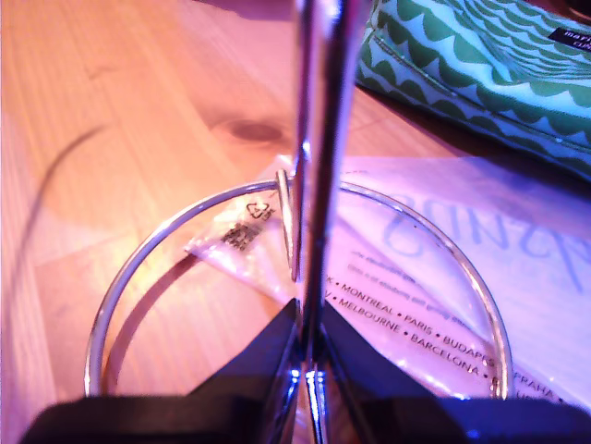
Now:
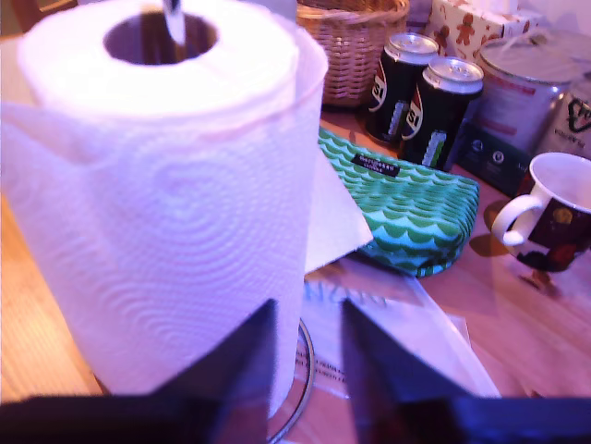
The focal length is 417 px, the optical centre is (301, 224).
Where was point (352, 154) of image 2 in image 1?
[550, 29]
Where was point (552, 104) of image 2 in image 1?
out of view
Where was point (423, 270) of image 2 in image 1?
out of view
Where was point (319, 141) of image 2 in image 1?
[495, 5]
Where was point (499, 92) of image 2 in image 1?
out of view
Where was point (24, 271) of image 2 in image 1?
[18, 146]
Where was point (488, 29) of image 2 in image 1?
out of view
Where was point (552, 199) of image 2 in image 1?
out of view
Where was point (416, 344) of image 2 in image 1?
out of view
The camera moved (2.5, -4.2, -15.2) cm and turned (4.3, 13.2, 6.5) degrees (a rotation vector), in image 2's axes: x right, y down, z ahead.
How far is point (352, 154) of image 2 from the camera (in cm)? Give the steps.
Match in image 1: (550, 29)
Lens distortion: small
Corrected for the turn = (550, 29) rotated by (-4.3, -13.2, -6.5) degrees = (410, 63)
Disparity in y = 63 - 154 = -91 px
Pixels from centre = 63 - 224 = -161 px
Depth = (focal length × move down - pixels from centre × move ahead) / disparity = (417 × (-4.2) - (-161) × (-15.2)) / (-91) = (-1751.4 - 2447.2) / (-91) = -4198.6 / (-91) = 46.1 cm
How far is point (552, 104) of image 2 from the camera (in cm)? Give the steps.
Match in image 1: out of view, so can't triangulate
Depth by eye ≈ 40.7 cm
